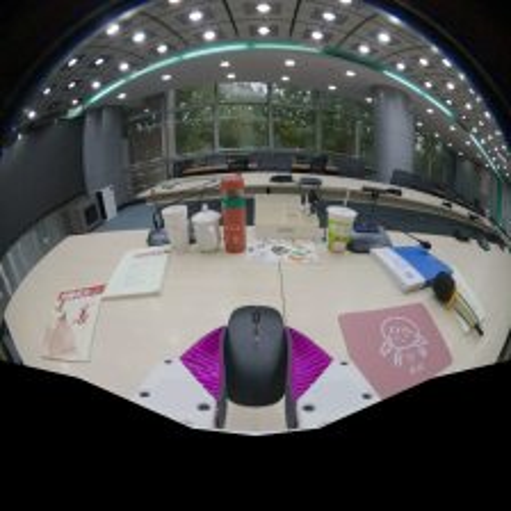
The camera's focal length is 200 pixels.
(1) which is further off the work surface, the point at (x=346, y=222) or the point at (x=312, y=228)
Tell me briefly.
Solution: It's the point at (x=346, y=222).
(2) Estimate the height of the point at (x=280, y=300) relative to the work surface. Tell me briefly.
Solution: Its height is 0.0 cm.
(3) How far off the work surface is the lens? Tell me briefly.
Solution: The camera is at 29.6 cm.
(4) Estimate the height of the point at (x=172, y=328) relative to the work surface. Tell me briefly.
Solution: Its height is 0.0 cm.
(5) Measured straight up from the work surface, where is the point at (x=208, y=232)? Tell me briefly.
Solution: It's 7.3 cm up.
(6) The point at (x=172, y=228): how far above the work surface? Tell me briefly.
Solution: It's 8.7 cm up.
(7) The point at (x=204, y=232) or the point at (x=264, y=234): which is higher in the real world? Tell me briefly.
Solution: The point at (x=204, y=232) is higher.
